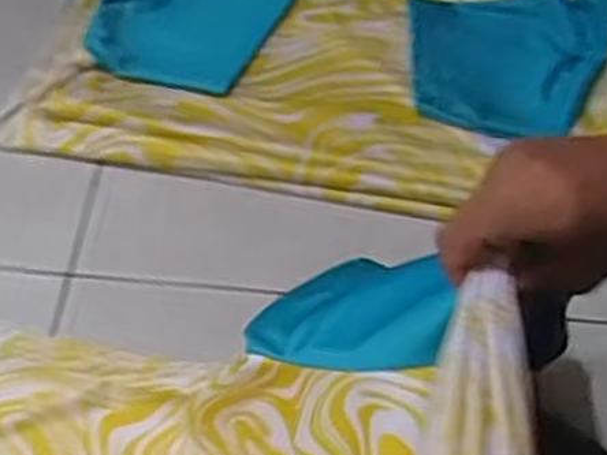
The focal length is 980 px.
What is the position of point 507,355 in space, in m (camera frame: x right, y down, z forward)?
(0.091, 0.058, 0.443)

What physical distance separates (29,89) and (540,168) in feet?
1.92

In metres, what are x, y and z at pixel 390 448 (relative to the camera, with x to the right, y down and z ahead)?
(0.048, 0.122, 0.538)

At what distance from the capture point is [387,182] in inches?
34.24

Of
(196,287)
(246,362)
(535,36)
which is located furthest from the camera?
(535,36)

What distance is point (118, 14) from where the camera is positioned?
97.2 centimetres

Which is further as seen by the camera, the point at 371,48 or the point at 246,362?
the point at 371,48

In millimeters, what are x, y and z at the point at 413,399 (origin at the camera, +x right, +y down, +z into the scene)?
(61, 95, 542)

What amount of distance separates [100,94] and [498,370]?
0.59 m

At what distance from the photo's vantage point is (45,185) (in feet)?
3.01

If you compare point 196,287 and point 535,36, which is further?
point 535,36

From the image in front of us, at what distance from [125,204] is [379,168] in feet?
0.77

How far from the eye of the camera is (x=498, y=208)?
45.5 centimetres

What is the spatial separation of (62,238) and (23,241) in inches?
1.40

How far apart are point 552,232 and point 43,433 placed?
449 mm

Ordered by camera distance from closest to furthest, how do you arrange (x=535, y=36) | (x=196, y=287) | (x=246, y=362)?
(x=246, y=362), (x=196, y=287), (x=535, y=36)

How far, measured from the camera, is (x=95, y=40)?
958mm

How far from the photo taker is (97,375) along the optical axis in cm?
76.8

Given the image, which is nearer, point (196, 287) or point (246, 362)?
point (246, 362)

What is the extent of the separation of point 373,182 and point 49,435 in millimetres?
350

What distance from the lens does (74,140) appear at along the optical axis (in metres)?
0.92

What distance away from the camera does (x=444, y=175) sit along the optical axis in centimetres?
86.4

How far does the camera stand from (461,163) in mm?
869
